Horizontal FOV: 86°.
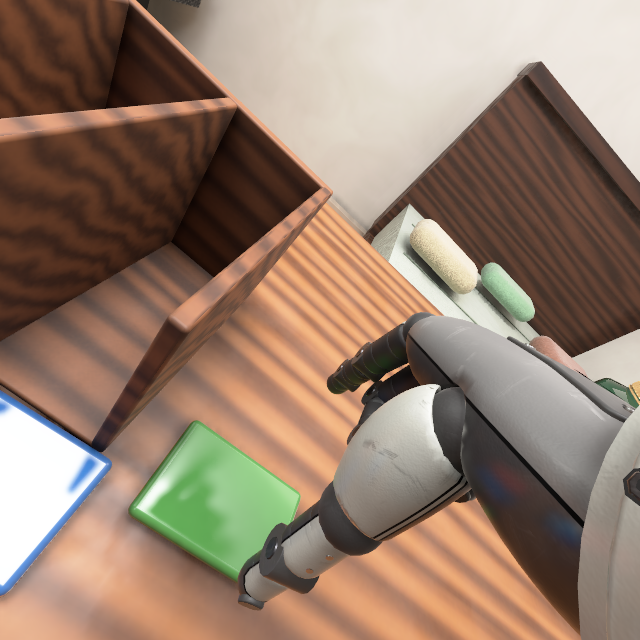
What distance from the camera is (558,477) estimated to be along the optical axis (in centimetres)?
4.9

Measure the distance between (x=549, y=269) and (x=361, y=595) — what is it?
6.831 feet

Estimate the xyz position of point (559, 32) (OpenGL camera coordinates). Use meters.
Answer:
(1.076, 1.292, -1.521)

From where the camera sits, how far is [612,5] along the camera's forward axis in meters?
1.43

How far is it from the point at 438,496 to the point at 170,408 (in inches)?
7.38

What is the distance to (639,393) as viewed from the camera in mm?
404

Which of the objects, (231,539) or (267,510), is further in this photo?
(267,510)

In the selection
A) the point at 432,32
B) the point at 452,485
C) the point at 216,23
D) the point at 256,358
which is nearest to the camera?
the point at 452,485

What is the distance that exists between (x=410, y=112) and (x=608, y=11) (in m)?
0.86

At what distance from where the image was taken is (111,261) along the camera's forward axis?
21.4 centimetres

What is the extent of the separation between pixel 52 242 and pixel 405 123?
2.13 meters

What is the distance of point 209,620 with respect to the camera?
6.73 inches

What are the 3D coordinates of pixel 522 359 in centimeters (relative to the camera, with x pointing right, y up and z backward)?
(4.3, -0.8, -7.2)

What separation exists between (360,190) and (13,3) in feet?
7.15

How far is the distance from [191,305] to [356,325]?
296 millimetres

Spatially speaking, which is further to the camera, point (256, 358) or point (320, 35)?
point (320, 35)

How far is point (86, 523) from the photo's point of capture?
0.533ft

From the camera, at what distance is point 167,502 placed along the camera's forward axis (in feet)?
0.59

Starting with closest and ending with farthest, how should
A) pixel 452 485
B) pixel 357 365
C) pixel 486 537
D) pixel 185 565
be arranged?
pixel 452 485 < pixel 357 365 < pixel 185 565 < pixel 486 537

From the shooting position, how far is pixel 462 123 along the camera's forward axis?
5.957 feet

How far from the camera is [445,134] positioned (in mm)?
1867

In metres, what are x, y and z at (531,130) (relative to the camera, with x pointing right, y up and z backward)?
(0.962, 0.862, -1.539)

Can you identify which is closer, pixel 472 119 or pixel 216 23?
pixel 472 119
